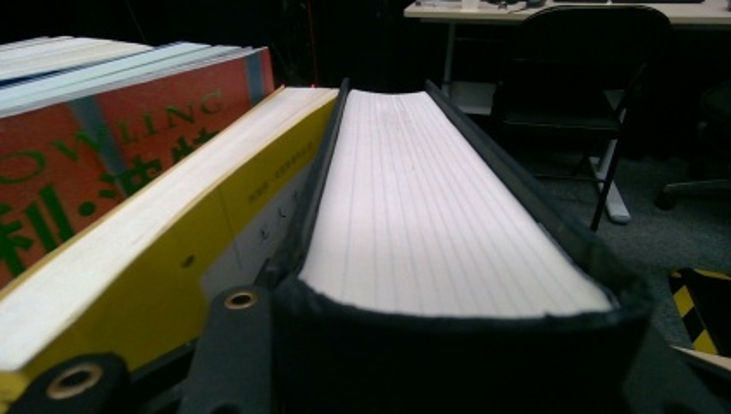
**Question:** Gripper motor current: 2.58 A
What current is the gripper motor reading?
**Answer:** The gripper motor current is 2.58 A.

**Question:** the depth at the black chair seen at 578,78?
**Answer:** about 1.5 m

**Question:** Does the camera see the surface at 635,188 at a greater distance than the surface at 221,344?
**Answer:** yes

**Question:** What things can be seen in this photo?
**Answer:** There are several books, dark gripper parts, a folding chair, part of another chair, a desk and a carpeted floor.

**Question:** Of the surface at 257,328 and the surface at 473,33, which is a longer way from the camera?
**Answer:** the surface at 473,33

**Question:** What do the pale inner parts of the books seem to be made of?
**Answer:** They seem to be made of paper.

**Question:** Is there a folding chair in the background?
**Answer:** Yes, there is.

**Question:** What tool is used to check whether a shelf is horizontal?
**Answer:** A spirit level.

